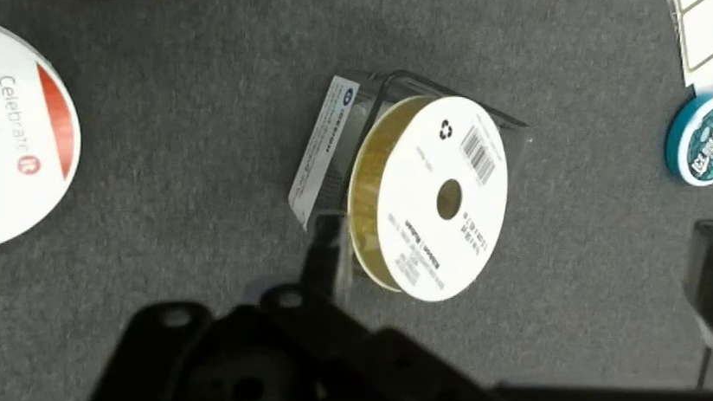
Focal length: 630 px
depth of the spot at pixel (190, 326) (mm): 108
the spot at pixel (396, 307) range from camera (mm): 435
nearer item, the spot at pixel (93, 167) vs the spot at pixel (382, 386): spot at pixel (382, 386)
